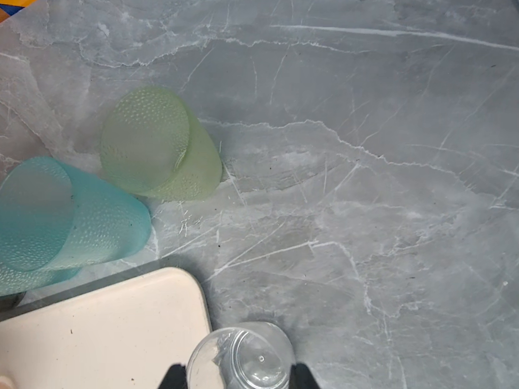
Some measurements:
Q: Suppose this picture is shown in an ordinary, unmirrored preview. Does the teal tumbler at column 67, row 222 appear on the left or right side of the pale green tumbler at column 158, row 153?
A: Left.
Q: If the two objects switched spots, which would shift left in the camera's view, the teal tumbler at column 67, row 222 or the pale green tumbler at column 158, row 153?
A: The pale green tumbler.
